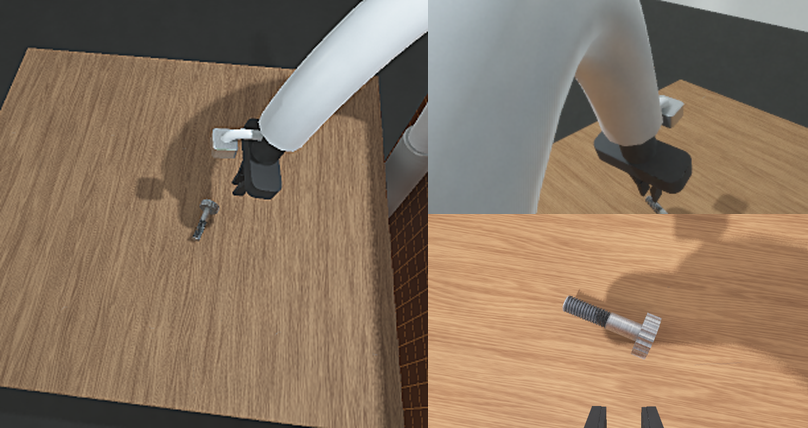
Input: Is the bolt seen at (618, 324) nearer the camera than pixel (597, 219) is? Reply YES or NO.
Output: YES.
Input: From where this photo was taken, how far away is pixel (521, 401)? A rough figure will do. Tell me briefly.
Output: Close to 235 millimetres.
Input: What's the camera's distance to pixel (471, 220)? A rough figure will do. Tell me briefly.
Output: About 264 millimetres.
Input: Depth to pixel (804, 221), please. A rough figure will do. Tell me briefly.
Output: Around 257 millimetres.
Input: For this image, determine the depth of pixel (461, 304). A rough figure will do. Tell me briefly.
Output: Estimated at 250 millimetres.
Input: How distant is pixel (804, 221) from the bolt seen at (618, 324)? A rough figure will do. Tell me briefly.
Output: Close to 213 millimetres.
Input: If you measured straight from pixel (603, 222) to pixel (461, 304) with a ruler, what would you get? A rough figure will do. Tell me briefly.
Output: ~159 millimetres
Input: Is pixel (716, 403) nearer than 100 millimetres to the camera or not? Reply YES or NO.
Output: NO.
